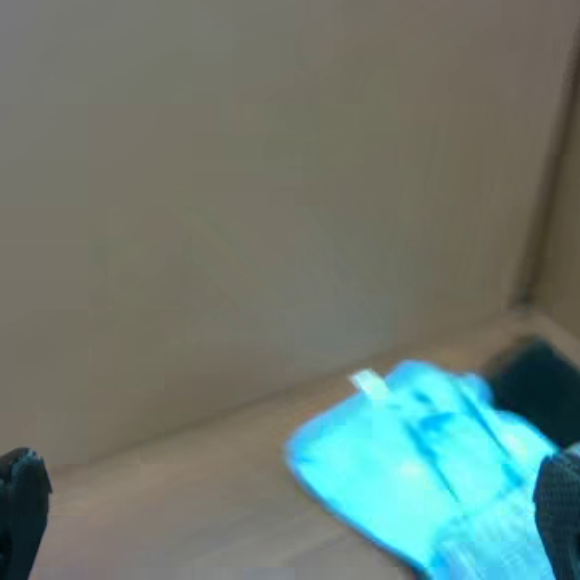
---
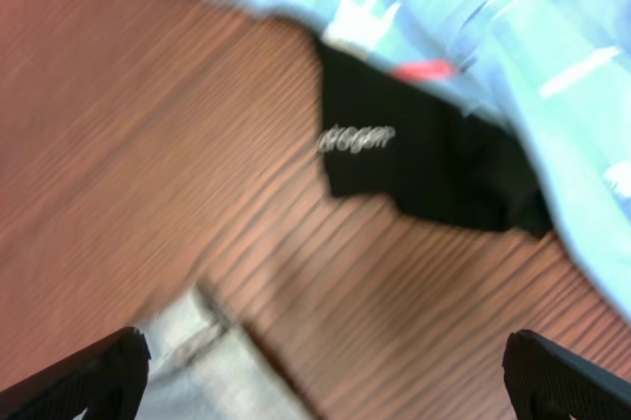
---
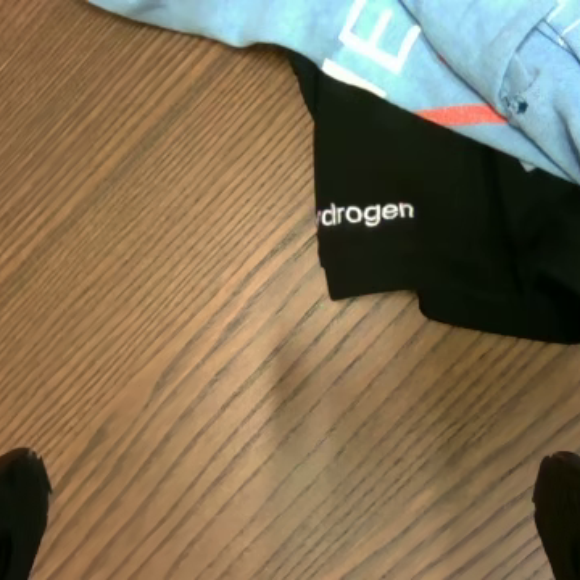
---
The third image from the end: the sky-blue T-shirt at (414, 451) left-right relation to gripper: Right.
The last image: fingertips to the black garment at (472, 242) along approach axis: 131 mm.
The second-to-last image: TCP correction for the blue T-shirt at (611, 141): Right by 150 mm; up by 21 mm.
